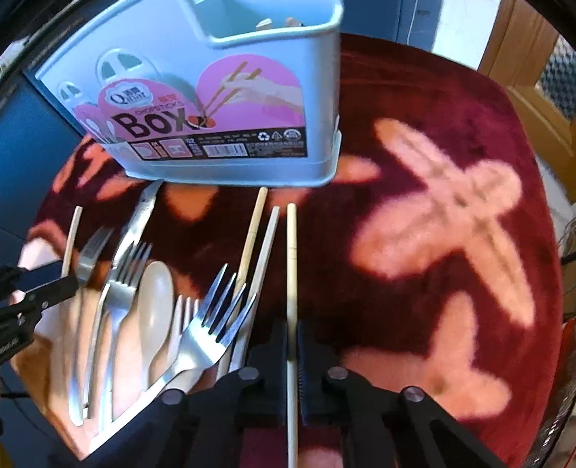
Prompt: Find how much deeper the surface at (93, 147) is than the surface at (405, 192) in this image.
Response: About 92 mm.

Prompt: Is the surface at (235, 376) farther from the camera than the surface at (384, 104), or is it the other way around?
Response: The surface at (384, 104).

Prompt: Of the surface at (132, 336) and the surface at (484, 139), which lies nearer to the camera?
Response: The surface at (132, 336).

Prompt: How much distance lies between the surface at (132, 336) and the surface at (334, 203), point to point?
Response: About 158 mm.

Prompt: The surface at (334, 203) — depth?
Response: About 150 mm.

